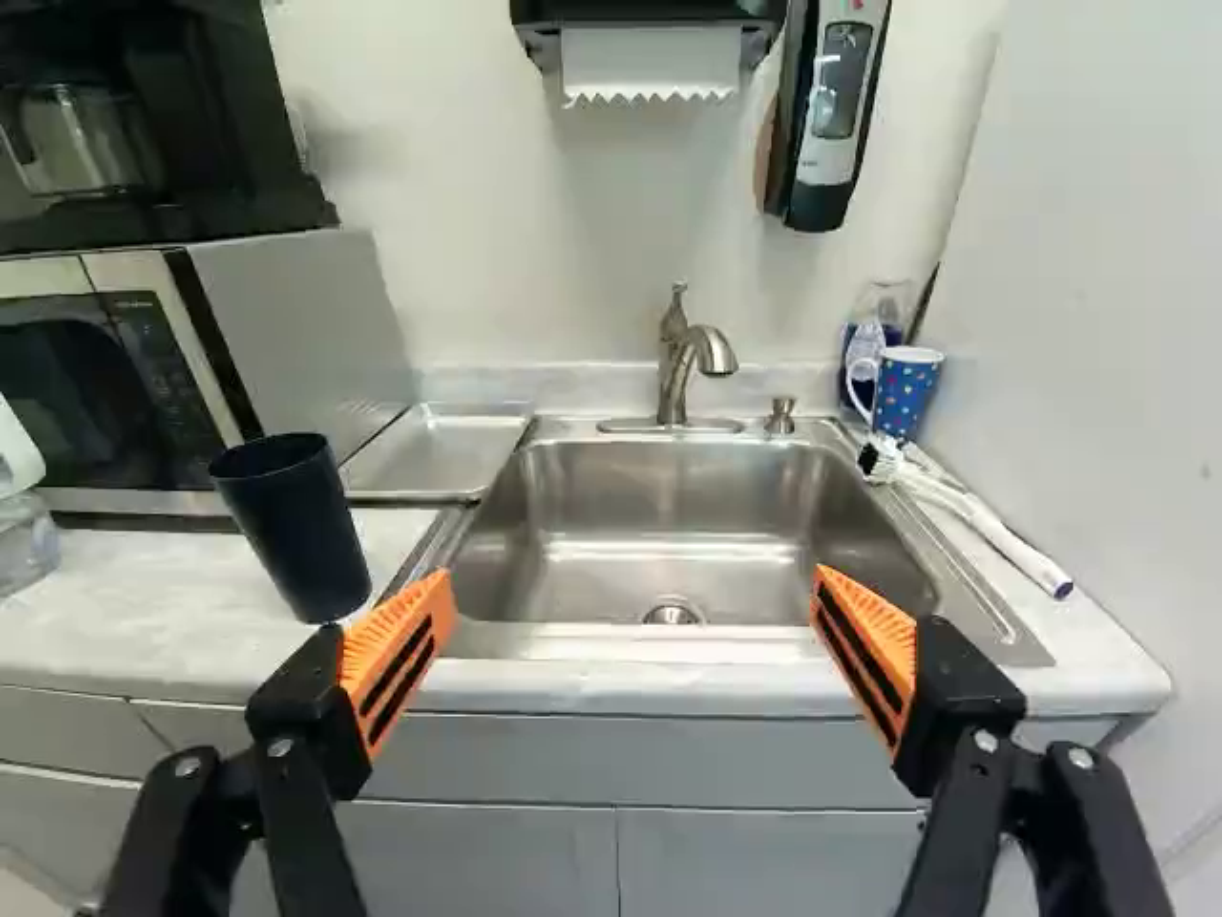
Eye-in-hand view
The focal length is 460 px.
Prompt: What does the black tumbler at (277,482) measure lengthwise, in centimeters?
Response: About 18.1 centimeters.

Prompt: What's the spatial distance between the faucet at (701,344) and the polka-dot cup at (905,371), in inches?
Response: 13.7 inches or so.

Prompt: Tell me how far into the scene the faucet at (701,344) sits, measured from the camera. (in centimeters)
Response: Close to 57.3 centimeters.

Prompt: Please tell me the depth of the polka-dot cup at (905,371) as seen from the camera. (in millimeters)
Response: Maybe 686 millimeters.

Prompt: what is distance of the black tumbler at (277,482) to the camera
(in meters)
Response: The black tumbler at (277,482) sits about 0.358 meters away.

